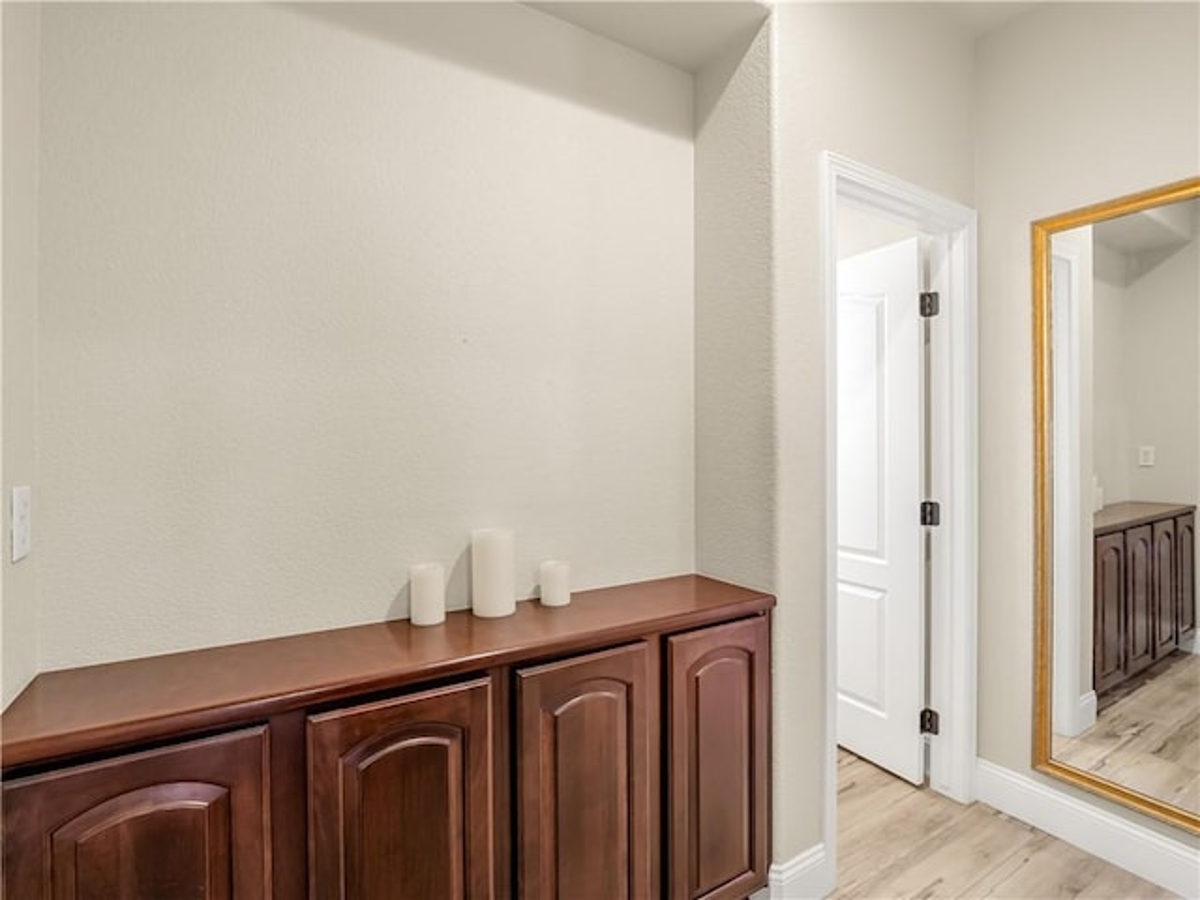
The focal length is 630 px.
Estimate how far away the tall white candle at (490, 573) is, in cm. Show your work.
Endpoints: (491, 528), (494, 619)
True size ≈ 23.0 cm
Size in the image = √((494 − 491)² + (619 − 528)²) = 91 px
Depth = focal length × true size / size in the image = 630 × 23.0 / 91 = 159.2 cm
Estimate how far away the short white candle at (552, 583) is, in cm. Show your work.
Endpoints: (554, 559), (554, 607)
True size ≈ 12.8 cm
Size in the image = 607 − 559 = 48 px
Depth = focal length × true size / size in the image = 630 × 12.8 / 48 = 168.0 cm
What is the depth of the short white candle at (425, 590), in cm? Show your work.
Endpoints: (428, 562), (428, 626)
True size ≈ 15.5 cm
Size in the image = 626 − 562 = 64 px
Depth = focal length × true size / size in the image = 630 × 15.5 / 64 = 152.6 cm
